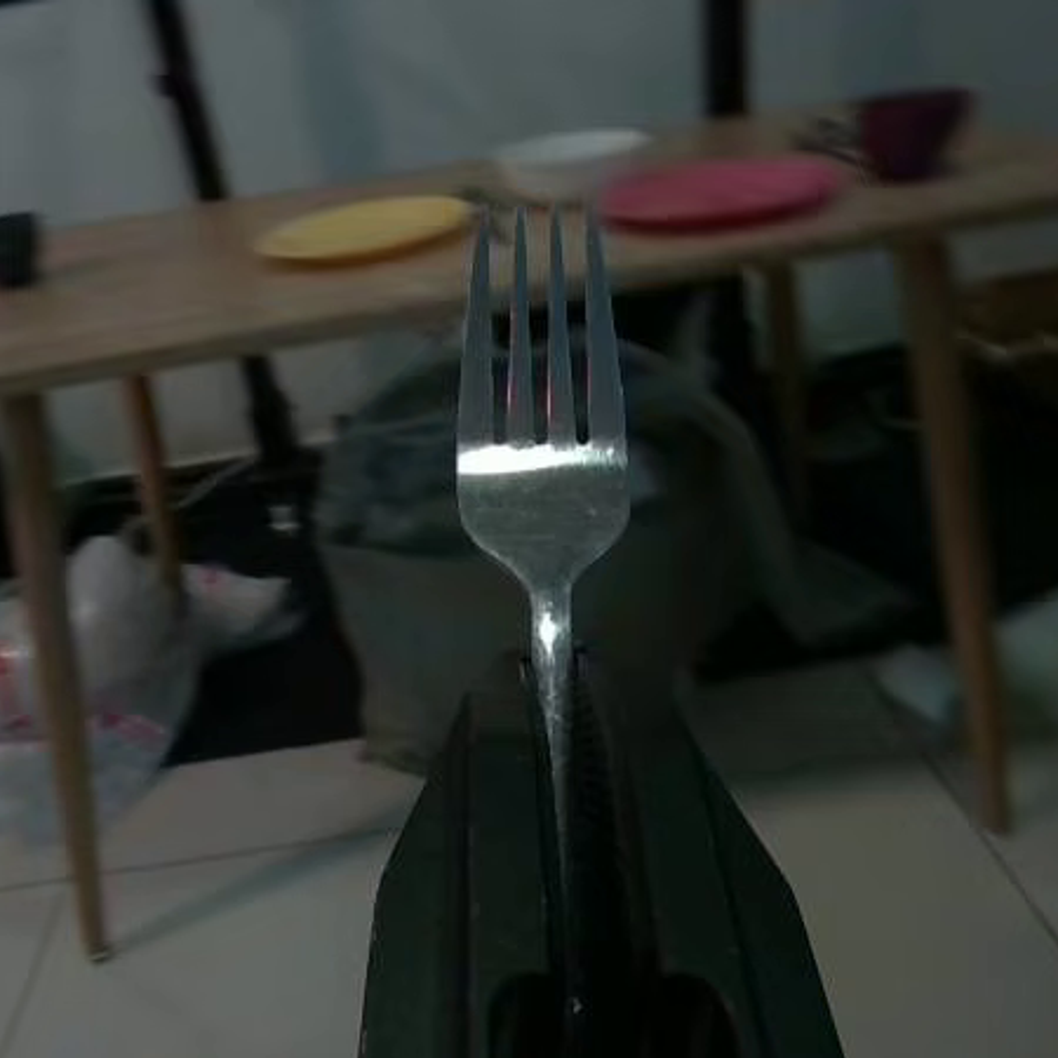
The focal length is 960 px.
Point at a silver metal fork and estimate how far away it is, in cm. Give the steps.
Pixel: (544, 494)
Edges: (465, 529), (625, 523)
Apparent size = sqrt((625 - 465)^2 + (529 - 523)^2) = 160 px
True size: about 1.9 cm
Depth = focal length * true size / apparent size = 960 * 1.9 / 160 = 11.4 cm
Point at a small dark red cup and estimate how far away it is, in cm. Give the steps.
Pixel: (908, 116)
Edges: (912, 93), (922, 177)
Apparent size = sqrt((922 - 912)^2 + (177 - 93)^2) = 85 px
True size: about 6.8 cm
Depth = focal length * true size / apparent size = 960 * 6.8 / 85 = 76.8 cm
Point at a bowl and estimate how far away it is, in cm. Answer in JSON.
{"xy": [560, 165], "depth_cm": 87.3}
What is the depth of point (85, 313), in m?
0.809
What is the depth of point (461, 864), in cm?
7.3
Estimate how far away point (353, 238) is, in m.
0.871
